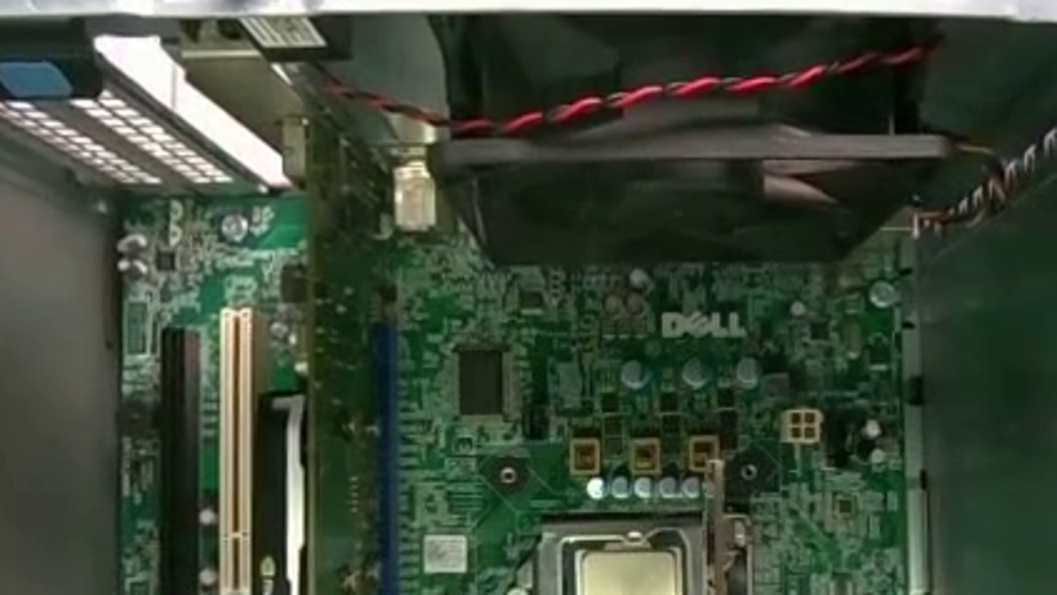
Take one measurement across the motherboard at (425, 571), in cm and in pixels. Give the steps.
Real size: about 24.3 cm
Endpoints: (124, 560), (905, 589)
Size in the image = sqrt((905 - 124)^2 + (589 - 560)^2) = 782 px
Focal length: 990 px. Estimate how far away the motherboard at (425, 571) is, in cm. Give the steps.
Depth = focal length * real size / size in the image = 990 * 24.3 / 782 = 30.8 cm
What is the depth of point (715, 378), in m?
0.314
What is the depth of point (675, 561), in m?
0.305
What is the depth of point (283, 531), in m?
0.237
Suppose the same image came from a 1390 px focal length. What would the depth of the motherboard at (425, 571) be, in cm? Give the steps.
Depth = focal length * real size / size in the image = 1390 * 24.3 / 782 = 43.2 cm
